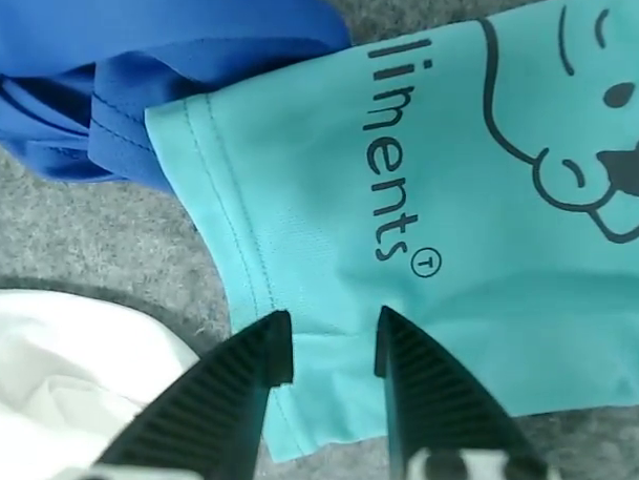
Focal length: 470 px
A string stretched from the white shirt at (60, 350) to the blue shirt at (144, 66) would measure 11.7 centimetres.
A string stretched from the point at (550, 51) to the point at (461, 92) would measure 3.2 centimetres.
A string stretched from the point at (128, 306) to the point at (281, 275) would measure 6.5 centimetres.
A string stretched from the point at (270, 192) to the point at (212, 459) would measure 9.2 centimetres.
The z-distance from the camera to the point at (281, 275) is 16.9 centimetres.
From the viewpoint of this photo, the white shirt at (60, 350) is 18.6 centimetres away.
Measured from the camera, the blue shirt at (144, 66) is 13.7 centimetres away.
The distance between the lens and the point at (461, 92) is 15.8 centimetres.
